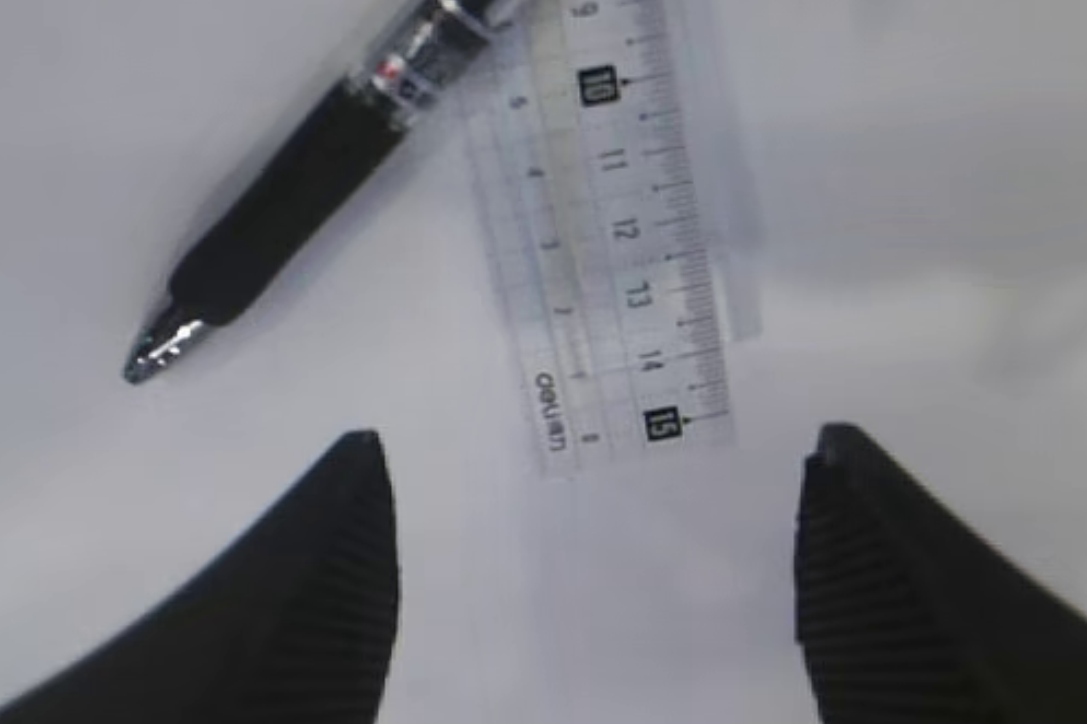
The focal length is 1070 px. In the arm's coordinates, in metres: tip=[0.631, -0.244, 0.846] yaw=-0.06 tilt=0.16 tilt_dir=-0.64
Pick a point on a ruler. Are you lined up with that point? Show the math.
Ruler: at (571, 112)
Where the gripper would land: (554, 288)
Error right in the picture: about 0.004 m
Error up in the picture: about 0.023 m
Picture right, in the arm's axes = (cos(yaw), sin(yaw)) = (cos(-0.06), sin(-0.06)) = (0.998, -0.060)
Picture up, in the arm's axes = (-sin(yaw), cos(yaw)) = (0.060, 0.998)
Move = error right * picture right + error up * picture up = 0.004 * (0.998, -0.060) + 0.023 * (0.060, 0.998) = (0.005, 0.023) m
Target = tip + move = (0.631, -0.244) + (0.005, 0.023) = (0.636, -0.221) m
Distance to move = sqrt(0.005^2 + 0.023^2) = 0.024 m
Lined up (within 0.02 m)? 0.024 >= 0.02, so no
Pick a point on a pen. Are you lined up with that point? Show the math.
Pen: at (359, 123)
Where the gripper would land: (554, 288)
Error right in the picture: about -0.024 m
Error up in the picture: about 0.024 m
Picture right, in the arm's axes = (cos(yaw), sin(yaw)) = (cos(-0.06), sin(-0.06)) = (0.998, -0.060)
Picture up, in the arm's axes = (-sin(yaw), cos(yaw)) = (0.060, 0.998)
Move = error right * picture right + error up * picture up = -0.024 * (0.998, -0.060) + 0.024 * (0.060, 0.998) = (-0.023, 0.025) m
Target = tip + move = (0.631, -0.244) + (-0.023, 0.025) = (0.608, -0.219) m
Distance to move = sqrt((-0.023)^2 + 0.025^2) = 0.034 m
Lined up (within 0.02 m)? 0.034 >= 0.02, so no
